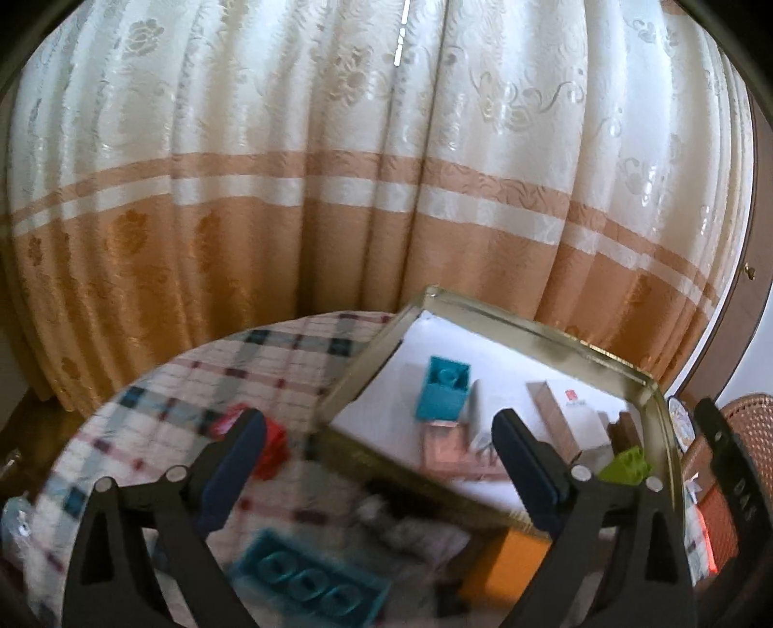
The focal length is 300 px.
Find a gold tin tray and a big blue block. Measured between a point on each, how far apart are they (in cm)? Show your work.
Gold tin tray: pixel (580, 361), depth ≈ 25.5 cm
Big blue block: pixel (447, 380), depth ≈ 20.8 cm
Gap in the image plane ≈ 16.2 cm
Depth gap = 25.5 - 20.8 = 4.7 cm
Total distance = sqrt(gap in the image plane^2 + depth gap^2) = sqrt(16.2^2 + 4.7^2) = 16.9 cm
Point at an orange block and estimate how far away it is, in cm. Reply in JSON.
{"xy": [506, 567], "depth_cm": 10.1}
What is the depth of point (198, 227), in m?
0.306
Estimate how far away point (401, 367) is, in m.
0.262
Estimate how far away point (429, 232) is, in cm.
32.1
